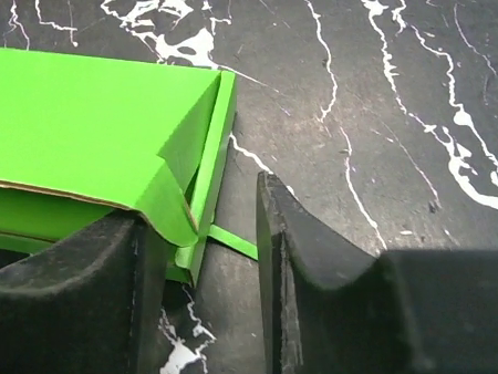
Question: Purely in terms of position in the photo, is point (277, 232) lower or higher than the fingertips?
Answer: lower

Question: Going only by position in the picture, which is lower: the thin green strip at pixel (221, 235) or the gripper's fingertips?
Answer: the thin green strip at pixel (221, 235)

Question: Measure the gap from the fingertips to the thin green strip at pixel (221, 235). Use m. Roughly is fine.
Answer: 0.04 metres

